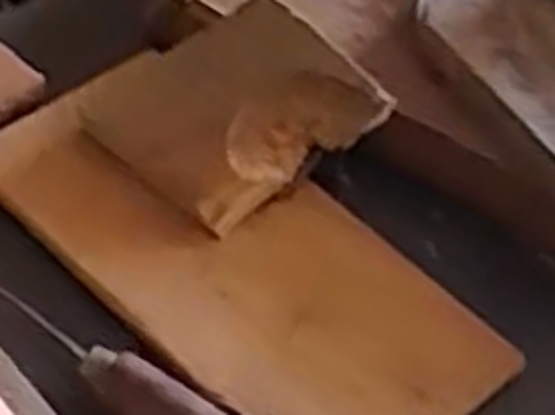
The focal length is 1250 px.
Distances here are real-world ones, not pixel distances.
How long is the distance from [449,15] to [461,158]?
3.60 inches

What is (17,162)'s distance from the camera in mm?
668

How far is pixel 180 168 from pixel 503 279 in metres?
0.187

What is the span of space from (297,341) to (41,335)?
12.9 centimetres

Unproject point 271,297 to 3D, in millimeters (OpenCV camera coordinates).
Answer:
(-3, 47, 645)

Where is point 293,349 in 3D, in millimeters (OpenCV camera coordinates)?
(8, 71, 625)

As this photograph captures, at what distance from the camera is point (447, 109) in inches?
27.44

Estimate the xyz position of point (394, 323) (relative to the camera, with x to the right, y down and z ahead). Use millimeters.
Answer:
(60, 60, 644)

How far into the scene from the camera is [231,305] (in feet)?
2.095

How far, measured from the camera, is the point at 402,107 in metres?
0.704

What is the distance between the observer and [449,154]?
2.288 feet

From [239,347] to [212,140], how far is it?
0.112m

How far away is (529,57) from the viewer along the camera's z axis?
71.0 centimetres

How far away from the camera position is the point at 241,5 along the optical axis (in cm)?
72.2

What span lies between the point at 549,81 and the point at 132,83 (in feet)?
0.758

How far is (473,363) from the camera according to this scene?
2.058 feet

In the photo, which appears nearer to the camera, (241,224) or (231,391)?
(231,391)

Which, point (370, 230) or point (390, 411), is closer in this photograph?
point (390, 411)

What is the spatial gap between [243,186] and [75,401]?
15.0cm

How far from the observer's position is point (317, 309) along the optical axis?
64.1cm

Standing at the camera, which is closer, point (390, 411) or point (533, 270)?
point (390, 411)
